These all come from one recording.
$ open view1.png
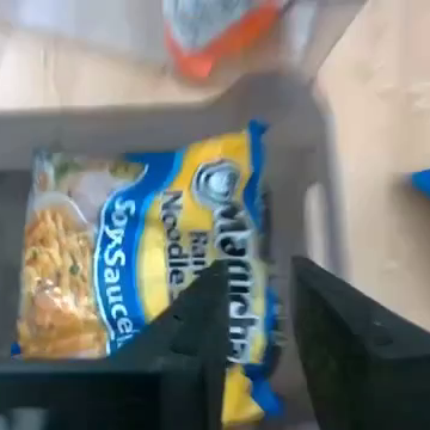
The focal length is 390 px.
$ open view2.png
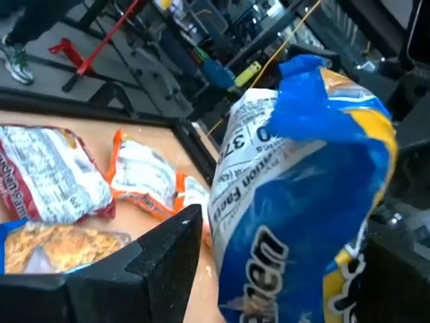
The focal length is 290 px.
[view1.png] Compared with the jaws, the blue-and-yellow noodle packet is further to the left in the image.
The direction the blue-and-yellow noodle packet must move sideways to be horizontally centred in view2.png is left.
